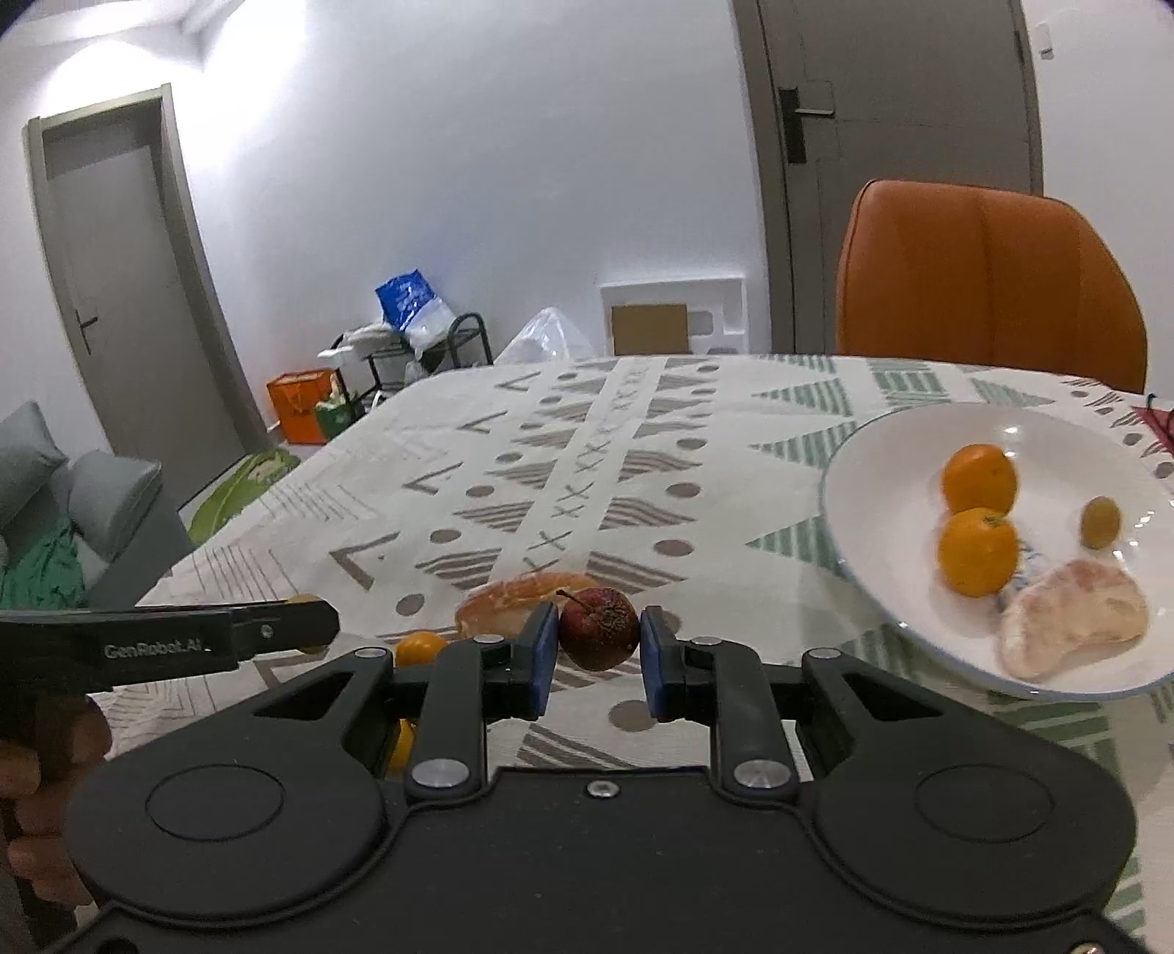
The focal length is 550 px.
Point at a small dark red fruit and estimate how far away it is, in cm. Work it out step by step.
Position in the image: (596, 624)
Endpoints: (598, 588), (598, 671)
Apparent span = 671 - 588 = 83 px
Real span: about 2.0 cm
Distance = focal length * real span / apparent span = 550 * 2.0 / 83 = 13.3 cm
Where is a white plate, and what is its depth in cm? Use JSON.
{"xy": [882, 501], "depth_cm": 24.1}
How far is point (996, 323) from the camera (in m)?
0.56
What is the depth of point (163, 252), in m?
1.77
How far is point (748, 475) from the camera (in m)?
0.30
